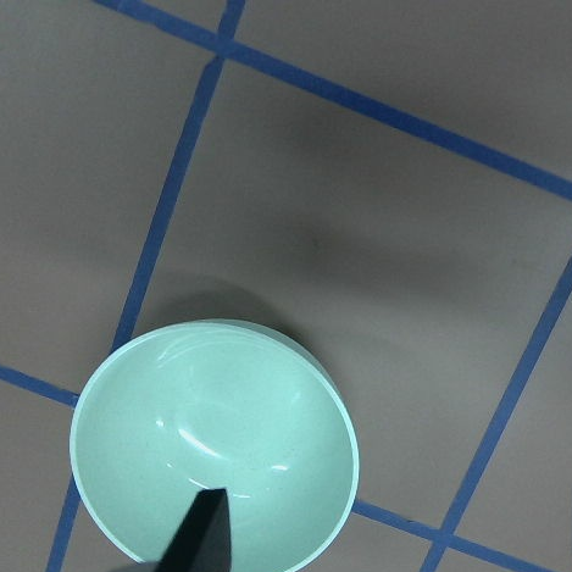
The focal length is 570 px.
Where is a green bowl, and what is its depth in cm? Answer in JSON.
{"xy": [215, 450], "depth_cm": 35.4}
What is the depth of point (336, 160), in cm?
32.6
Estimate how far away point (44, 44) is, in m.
0.309
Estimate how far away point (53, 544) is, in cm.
38.5
